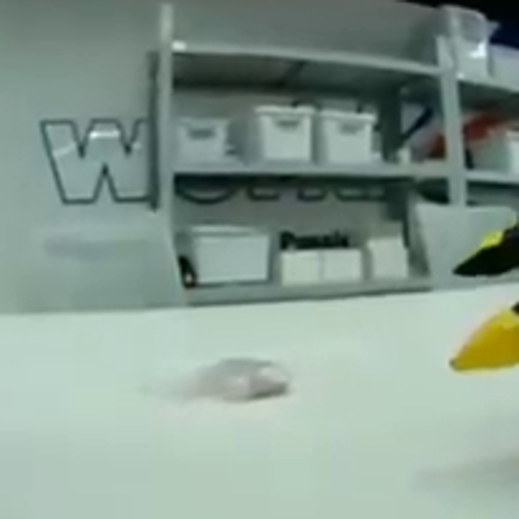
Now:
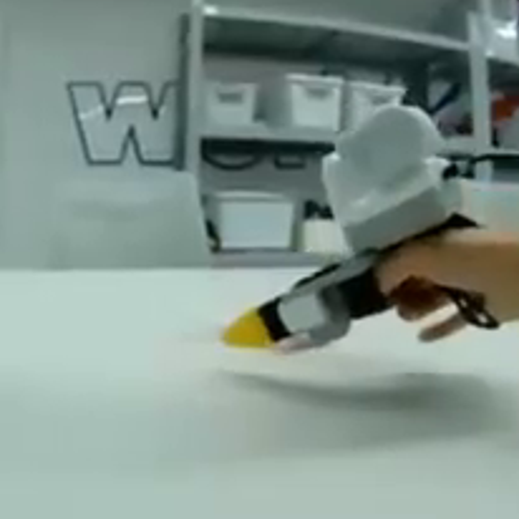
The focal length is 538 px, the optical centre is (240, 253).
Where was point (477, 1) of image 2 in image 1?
[445, 24]
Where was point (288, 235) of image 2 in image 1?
[265, 267]
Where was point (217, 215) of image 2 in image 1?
[193, 250]
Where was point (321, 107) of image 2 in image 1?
[292, 138]
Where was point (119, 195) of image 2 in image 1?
[94, 234]
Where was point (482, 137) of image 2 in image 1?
[455, 160]
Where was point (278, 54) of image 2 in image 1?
[248, 86]
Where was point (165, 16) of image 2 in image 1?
[134, 52]
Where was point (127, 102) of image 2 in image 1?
[99, 138]
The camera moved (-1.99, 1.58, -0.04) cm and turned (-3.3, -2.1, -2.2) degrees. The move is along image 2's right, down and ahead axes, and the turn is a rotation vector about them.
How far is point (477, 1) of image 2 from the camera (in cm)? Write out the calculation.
Same point in image 1: (445, 24)
Lens distortion: too large to triangulate
Depth by eye ≈ 278.9 cm
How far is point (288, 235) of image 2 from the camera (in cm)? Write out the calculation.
Same point in image 1: (265, 267)
Lens distortion: small
Without the rotation = (265, 267) rotated by (3.3, 2.1, 2.2) degrees = (285, 237)
Shift in x = 285 − 288 = -3 px, too small to triangulate
Depth by eye ≈ 271.1 cm
